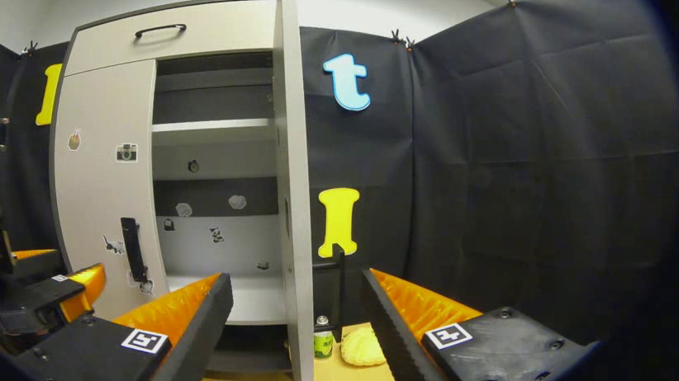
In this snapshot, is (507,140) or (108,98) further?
(507,140)

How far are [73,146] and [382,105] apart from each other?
3.551 ft

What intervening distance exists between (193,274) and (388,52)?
1332 mm

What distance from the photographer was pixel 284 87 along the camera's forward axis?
208mm

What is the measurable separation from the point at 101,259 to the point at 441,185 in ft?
3.670

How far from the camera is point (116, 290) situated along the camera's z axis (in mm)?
355

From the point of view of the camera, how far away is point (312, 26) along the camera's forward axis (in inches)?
39.56

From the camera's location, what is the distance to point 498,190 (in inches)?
32.52

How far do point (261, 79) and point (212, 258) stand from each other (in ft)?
1.999

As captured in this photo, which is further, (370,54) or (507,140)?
(370,54)

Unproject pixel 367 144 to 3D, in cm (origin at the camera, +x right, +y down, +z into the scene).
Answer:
(11.3, -20.2, 103.0)

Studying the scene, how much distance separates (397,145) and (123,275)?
1.068 metres

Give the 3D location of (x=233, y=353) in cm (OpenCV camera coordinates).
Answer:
(-24.0, 49.5, 52.5)

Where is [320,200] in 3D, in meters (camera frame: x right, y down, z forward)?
(-0.066, 0.043, 0.961)

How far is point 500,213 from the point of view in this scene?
81.3cm

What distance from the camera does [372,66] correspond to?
1.065 metres

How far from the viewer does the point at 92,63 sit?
0.980 feet

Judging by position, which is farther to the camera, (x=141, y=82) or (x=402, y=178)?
(x=402, y=178)

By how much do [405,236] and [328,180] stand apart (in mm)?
463

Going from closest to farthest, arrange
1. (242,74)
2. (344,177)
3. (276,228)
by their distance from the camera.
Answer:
(242,74) → (276,228) → (344,177)

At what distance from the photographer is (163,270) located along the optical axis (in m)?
0.396

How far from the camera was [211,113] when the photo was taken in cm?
66.2

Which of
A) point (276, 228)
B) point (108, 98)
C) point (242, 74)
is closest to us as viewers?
point (108, 98)
